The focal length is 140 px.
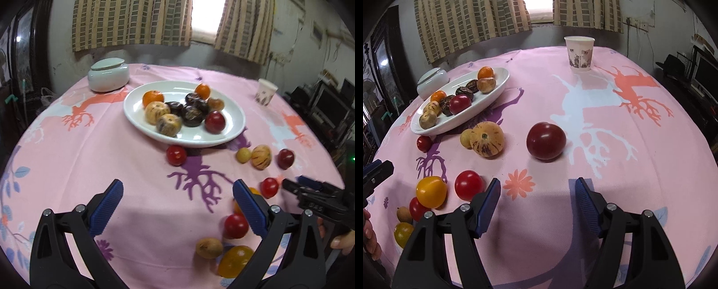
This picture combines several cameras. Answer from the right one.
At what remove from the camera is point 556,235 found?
9.7 cm

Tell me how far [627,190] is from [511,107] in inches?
8.01

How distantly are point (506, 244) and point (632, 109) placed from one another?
0.780 ft

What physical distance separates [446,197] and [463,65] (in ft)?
2.055

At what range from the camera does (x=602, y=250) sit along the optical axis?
1.67 inches

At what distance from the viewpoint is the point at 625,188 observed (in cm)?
10.9

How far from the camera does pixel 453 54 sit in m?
0.786

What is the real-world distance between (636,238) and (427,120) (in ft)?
1.056

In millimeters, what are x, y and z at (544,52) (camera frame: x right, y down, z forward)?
(20, -330, 406)

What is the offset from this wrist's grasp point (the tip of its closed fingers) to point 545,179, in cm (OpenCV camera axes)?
(0.5, -0.3, 0.4)

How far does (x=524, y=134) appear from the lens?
0.175 m

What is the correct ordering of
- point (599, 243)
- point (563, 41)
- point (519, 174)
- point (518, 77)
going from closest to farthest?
point (599, 243) < point (519, 174) < point (518, 77) < point (563, 41)

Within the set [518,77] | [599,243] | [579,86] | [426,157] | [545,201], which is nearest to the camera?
[599,243]

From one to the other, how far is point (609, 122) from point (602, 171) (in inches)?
2.89

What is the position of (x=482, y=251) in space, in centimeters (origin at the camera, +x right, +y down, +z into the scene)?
(-5.3, 9.9, 9.0)

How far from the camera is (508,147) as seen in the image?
0.165 meters

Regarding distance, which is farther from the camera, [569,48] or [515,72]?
[515,72]

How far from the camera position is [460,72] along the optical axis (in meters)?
0.432

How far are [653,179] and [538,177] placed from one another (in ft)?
0.413

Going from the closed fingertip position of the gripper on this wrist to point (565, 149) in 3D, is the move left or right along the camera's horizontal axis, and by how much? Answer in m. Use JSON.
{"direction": "right", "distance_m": 0.028}

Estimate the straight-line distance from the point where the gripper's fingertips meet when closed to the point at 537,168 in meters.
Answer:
0.017

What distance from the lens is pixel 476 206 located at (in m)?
0.076

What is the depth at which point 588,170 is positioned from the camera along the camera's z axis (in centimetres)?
13.0

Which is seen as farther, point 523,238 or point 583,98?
point 583,98

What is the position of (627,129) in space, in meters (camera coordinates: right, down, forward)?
(0.116, -0.021, 0.150)

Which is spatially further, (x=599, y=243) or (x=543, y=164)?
(x=543, y=164)

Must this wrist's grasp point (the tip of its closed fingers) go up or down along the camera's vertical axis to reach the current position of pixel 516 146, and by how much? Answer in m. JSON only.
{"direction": "up", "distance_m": 0.035}
